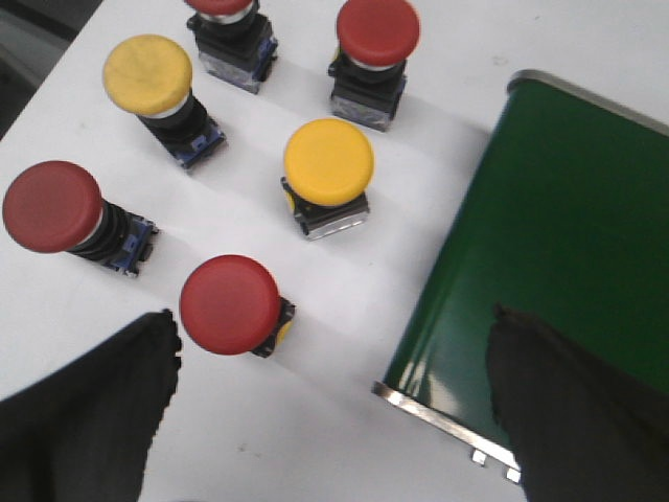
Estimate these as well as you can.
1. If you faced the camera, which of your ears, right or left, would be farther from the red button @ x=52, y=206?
Left.
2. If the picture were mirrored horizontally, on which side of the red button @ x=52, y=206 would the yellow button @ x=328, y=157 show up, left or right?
Left.
